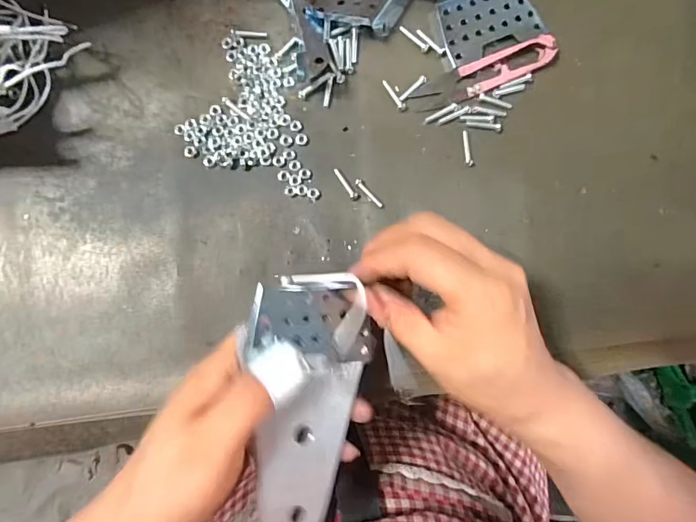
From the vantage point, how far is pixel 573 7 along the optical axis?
12.27 inches

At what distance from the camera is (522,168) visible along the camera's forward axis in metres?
0.29

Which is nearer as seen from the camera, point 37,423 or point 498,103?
point 37,423

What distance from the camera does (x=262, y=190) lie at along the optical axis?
27.7 cm

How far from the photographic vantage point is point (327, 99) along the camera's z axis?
0.28 metres

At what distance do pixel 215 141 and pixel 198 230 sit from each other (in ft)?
0.18

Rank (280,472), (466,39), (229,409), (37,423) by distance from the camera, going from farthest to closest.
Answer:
(466,39) → (37,423) → (280,472) → (229,409)

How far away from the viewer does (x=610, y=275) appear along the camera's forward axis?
301 mm

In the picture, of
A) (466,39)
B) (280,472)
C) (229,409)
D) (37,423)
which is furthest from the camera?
(466,39)

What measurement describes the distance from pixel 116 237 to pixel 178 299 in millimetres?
52

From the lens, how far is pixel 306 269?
0.28 m

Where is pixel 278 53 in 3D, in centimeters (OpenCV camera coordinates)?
(-4.5, -13.3, 28.3)

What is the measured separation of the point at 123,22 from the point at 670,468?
418 millimetres

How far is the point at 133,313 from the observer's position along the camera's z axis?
0.26 meters

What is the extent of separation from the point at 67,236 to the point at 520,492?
0.39 meters

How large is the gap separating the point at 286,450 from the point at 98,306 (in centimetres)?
14.4

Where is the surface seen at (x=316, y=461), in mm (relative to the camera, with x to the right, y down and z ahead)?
(-15, 99, 219)

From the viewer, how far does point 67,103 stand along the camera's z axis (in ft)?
0.89

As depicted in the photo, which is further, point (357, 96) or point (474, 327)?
point (357, 96)

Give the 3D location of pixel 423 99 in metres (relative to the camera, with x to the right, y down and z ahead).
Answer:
(0.050, -0.106, 0.290)

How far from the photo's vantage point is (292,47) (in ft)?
0.93

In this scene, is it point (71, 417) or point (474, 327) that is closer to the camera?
point (474, 327)

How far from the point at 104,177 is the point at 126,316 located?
0.09m
